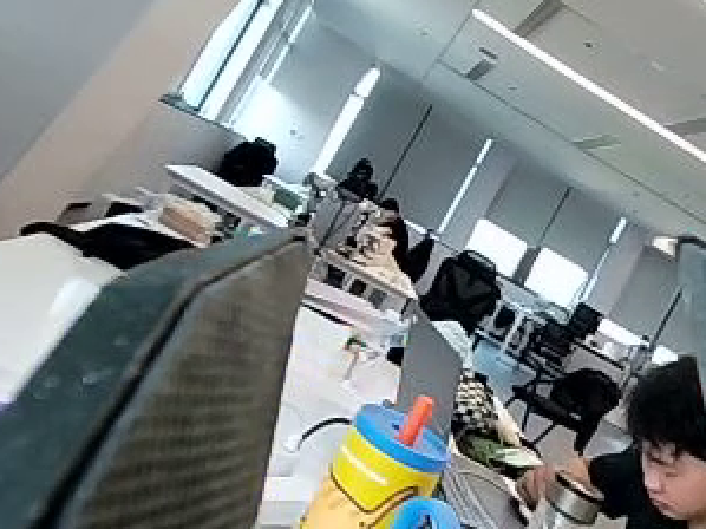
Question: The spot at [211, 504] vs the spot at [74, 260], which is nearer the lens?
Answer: spot at [211, 504]

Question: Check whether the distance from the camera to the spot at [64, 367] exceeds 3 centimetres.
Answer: yes

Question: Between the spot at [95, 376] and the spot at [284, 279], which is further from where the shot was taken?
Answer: spot at [284, 279]

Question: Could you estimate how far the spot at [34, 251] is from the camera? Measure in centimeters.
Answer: 131.5

